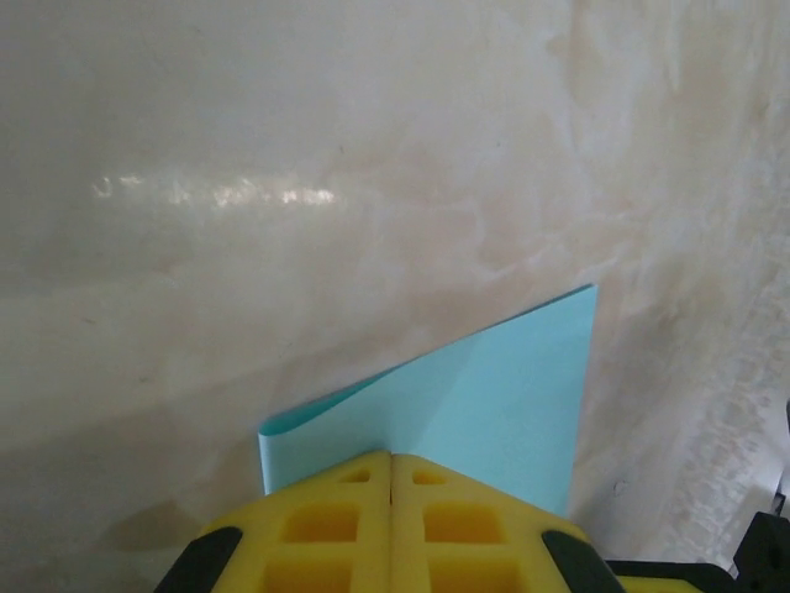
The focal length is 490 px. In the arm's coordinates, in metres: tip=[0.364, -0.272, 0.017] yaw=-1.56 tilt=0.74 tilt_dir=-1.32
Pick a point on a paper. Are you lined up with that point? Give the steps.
Paper: at (486, 407)
Where the gripper would land if lowered straight down: (385, 473)
Offset right in the image: about 0.030 m
Offset up in the image: about 0.005 m
Image right, in the arm's axes = (cos(yaw), sin(yaw)) = (cos(-1.56), sin(-1.56)) = (0.011, -1.000)
Image up, in the arm's axes = (-sin(yaw), cos(yaw)) = (1.000, 0.011)
Move = offset right * image right + offset up * image up = 0.030 * (0.011, -1.000) + 0.005 * (1.000, 0.011) = (0.005, -0.030) m
Target = tip + move = (0.364, -0.272) + (0.005, -0.030) = (0.369, -0.302) m
Length of the move = sqrt(0.005^2 + (-0.030)^2) = 0.030 m
Lined up (within 0.02 m)? 0.030 >= 0.02, so no
